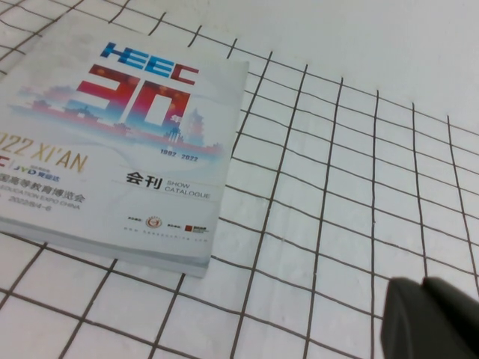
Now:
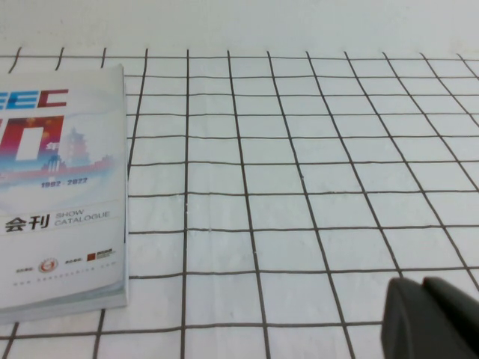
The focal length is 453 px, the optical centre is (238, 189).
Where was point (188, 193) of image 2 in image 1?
[273, 200]
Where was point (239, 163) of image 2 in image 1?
[322, 189]
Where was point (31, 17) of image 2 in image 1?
out of view
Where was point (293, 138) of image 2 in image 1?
[375, 182]
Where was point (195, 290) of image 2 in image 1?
[259, 287]
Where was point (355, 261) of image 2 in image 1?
hidden
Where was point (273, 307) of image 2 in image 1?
[318, 326]
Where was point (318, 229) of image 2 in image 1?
[374, 275]
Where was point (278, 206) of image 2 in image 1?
[345, 240]
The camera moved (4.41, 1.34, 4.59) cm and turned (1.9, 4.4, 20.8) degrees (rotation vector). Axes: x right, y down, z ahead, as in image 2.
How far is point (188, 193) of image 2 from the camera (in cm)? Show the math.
Match in image 1: (273, 200)
Lens distortion: small
Without the rotation = (273, 200) rotated by (-1.9, -4.4, -20.8) degrees = (243, 208)
Disparity in x = 243 − 188 = 55 px
Pixels from centre = 243 − 238 = 5 px
Depth = (focal length × move right − pixels from centre × move ahead) / disparity = (453 × 4.41 − 5 × 4.59) / 55 = (1997.73 − 22.95) / 55 = 1974.78 / 55 = 35.9 cm
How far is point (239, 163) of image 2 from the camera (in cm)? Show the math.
Match in image 1: (322, 189)
Lens distortion: small
Without the rotation = (322, 189) rotated by (-1.9, -4.4, -20.8) degrees = (284, 180)
Disparity in x = 284 − 239 = 45 px
Pixels from centre = 284 − 238 = 46 px
Depth = (focal length × move right − pixels from centre × move ahead) / disparity = (453 × 4.41 − 46 × 4.59) / 45 = (1997.73 − 211.14) / 45 = 1786.59 / 45 = 39.7 cm
